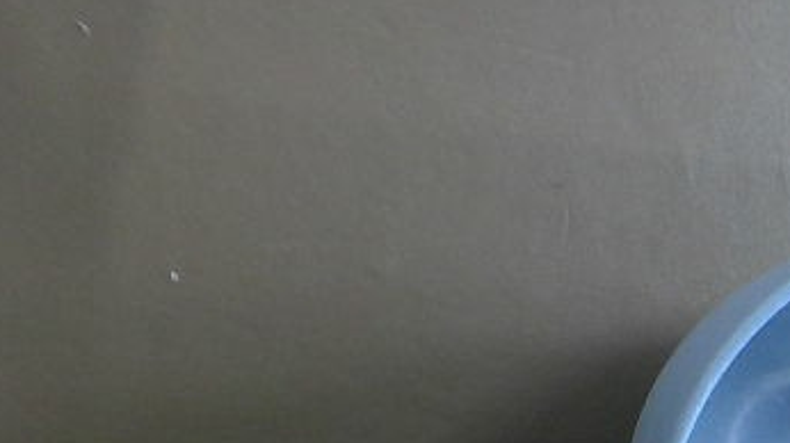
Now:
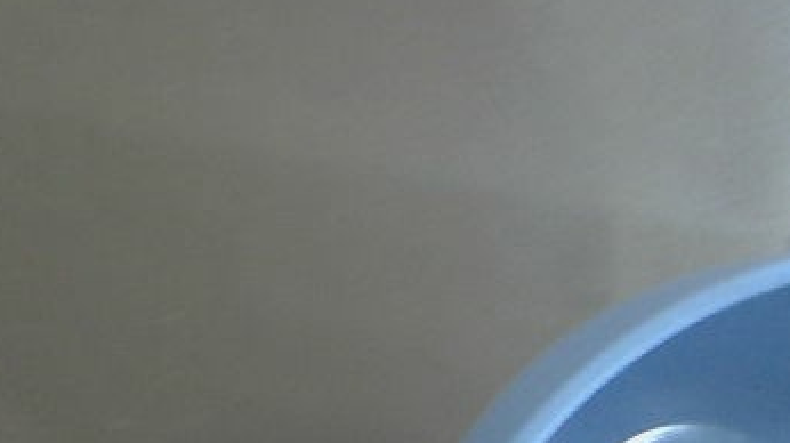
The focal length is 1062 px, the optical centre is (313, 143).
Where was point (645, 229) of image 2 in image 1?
out of view
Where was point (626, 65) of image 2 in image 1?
out of view
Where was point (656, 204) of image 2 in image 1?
out of view
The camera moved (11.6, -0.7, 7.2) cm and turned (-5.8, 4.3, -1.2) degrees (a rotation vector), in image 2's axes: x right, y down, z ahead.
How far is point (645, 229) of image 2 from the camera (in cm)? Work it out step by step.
Match in image 1: out of view, so can't triangulate
Estimated depth ≈ 23.5 cm
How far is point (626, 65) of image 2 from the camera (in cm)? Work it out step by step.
Match in image 1: out of view, so can't triangulate
Estimated depth ≈ 23.1 cm
